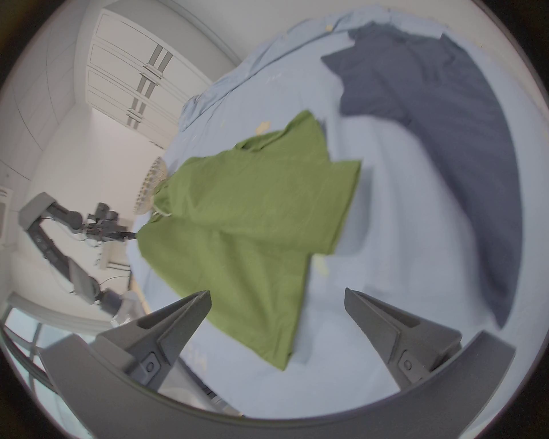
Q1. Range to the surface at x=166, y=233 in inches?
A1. 10.7 inches

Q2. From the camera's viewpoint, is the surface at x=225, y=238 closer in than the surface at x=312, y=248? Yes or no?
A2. no

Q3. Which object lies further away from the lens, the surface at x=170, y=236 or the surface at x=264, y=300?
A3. the surface at x=170, y=236

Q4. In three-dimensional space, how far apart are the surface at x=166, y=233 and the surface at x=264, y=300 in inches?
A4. 10.5 inches

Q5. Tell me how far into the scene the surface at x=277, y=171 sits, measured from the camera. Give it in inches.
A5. 5.7 inches

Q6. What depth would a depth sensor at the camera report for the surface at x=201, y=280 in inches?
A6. 6.9 inches

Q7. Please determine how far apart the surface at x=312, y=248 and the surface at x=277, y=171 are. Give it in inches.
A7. 3.3 inches

